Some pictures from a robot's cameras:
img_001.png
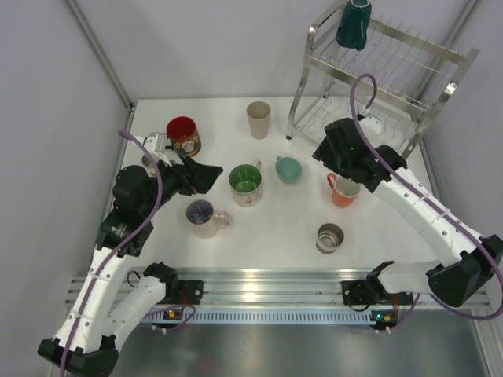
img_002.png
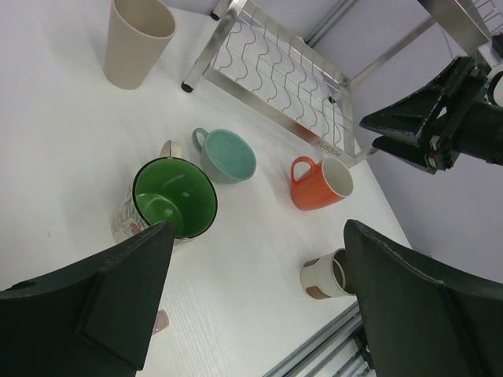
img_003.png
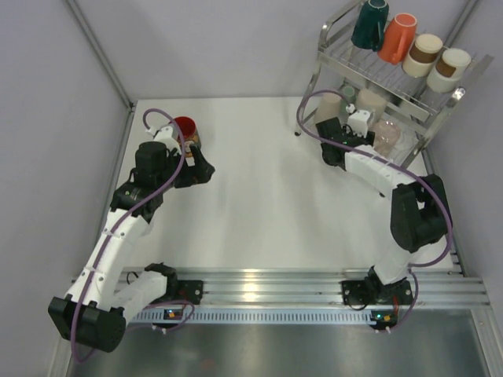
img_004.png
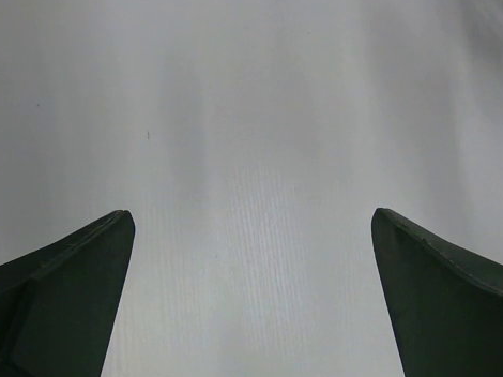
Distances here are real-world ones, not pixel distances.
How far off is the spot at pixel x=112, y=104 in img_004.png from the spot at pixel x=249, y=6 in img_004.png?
157 mm.
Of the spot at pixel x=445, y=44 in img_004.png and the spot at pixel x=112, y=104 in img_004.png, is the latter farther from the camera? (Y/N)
N.
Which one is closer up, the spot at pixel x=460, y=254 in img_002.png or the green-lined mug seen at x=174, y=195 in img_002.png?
The green-lined mug seen at x=174, y=195 in img_002.png.
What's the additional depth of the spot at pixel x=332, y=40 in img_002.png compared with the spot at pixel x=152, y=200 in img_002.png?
491 mm.
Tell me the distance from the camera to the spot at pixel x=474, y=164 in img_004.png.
479 mm.
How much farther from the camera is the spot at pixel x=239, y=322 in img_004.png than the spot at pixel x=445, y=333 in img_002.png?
304 mm.
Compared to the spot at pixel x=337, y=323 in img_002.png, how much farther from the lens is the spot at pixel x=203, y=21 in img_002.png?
135 mm.
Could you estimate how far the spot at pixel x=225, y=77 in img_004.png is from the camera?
369 mm.
